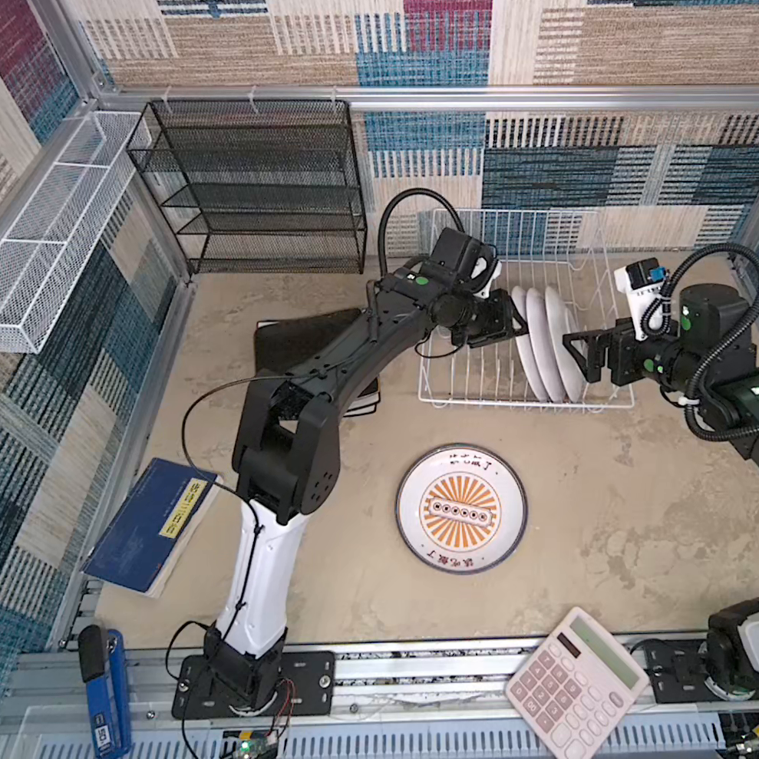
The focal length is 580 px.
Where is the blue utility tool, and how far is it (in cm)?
(107, 697), 71.3 cm
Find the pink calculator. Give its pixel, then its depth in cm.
(583, 694), 72.1 cm
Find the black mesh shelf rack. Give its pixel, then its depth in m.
(243, 185), 1.112 m
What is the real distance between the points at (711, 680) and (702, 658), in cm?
2.5
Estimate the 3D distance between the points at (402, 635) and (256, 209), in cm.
80.3
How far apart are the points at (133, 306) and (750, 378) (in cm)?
101.5
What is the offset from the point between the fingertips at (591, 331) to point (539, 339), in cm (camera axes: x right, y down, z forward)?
-5.3, 1.6, 10.2
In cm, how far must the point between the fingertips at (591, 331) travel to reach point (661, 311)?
12.7
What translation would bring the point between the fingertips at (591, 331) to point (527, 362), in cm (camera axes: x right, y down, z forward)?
-7.3, 5.0, 9.4
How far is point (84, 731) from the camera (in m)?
0.70
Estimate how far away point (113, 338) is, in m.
1.01
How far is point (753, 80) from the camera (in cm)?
96.8
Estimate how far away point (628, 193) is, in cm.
115.2
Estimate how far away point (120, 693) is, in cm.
74.2
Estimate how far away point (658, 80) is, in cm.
96.4
